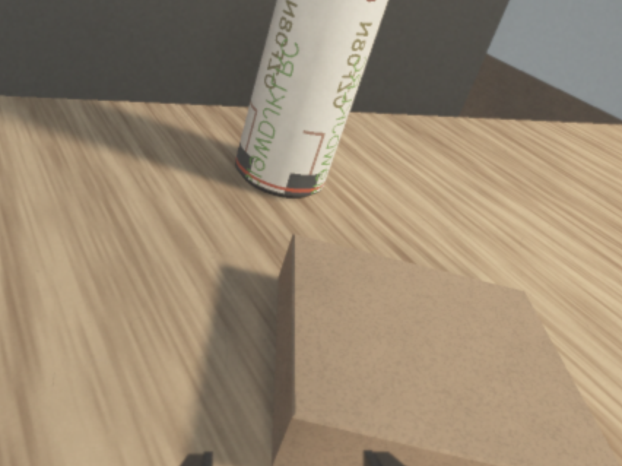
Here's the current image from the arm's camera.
<question>How far back from the lens is the can near 314,59?</question>
<answer>Roughly 29.5 centimeters from the viewpoint.</answer>
<question>what is distance of the box near 435,392 to the camera</question>
<answer>Around 20.5 centimeters.</answer>
<question>The surface at 358,346 further away than the surface at 335,437? True or false?</question>
<answer>True</answer>
<question>Given the surface at 3,0 and the surface at 374,319, return the one farther from the camera.</question>
<answer>The surface at 3,0, by depth.</answer>
<question>depth of the surface at 408,455</question>
<answer>The depth is 18.6 centimeters.</answer>
<question>What depth would a depth sensor at the camera report for the surface at 576,370?</question>
<answer>Its depth is about 28.4 centimeters.</answer>
